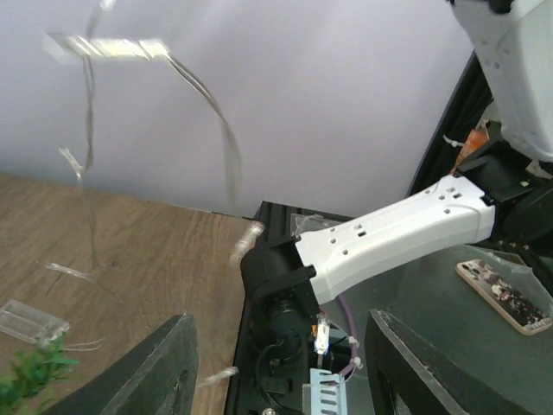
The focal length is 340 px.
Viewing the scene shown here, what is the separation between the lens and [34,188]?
0.585 m

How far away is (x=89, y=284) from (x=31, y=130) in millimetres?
366

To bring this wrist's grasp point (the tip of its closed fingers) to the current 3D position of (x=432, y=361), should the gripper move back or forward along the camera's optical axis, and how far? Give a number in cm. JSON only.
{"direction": "back", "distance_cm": 3.0}

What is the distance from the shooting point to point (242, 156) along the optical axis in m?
0.634

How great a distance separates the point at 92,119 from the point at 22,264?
0.282 meters

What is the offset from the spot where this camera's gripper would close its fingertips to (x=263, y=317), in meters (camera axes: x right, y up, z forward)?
(-0.017, -0.070, 0.237)

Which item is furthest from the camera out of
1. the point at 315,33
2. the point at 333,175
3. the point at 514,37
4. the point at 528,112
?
the point at 333,175

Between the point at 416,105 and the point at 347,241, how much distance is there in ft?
1.153

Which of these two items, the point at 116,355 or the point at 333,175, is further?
the point at 333,175

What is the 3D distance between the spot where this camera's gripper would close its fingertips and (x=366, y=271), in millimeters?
257

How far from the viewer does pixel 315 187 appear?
0.666 meters

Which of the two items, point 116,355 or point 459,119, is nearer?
point 116,355

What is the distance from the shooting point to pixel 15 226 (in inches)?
19.92

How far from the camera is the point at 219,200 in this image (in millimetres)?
690

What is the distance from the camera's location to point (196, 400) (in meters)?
0.358

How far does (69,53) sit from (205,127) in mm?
242

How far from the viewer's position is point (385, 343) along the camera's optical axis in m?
0.081

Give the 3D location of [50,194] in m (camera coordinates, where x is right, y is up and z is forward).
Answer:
(-0.399, 0.028, 0.582)

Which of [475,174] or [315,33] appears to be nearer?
[475,174]

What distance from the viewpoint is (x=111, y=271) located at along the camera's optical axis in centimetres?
47.2

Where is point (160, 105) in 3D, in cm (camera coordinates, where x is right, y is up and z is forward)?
(-20.8, 18.3, 58.5)

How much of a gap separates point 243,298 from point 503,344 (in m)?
0.389

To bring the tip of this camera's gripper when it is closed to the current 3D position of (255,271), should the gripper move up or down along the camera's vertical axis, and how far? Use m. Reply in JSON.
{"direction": "down", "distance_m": 0.027}

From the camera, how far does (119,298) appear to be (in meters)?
0.441

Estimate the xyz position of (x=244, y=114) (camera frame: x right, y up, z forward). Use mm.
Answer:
(-61, 167, 588)

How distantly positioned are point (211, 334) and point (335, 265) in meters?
0.201

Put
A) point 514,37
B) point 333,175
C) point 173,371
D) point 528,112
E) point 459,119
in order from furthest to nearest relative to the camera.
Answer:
point 333,175
point 459,119
point 528,112
point 514,37
point 173,371
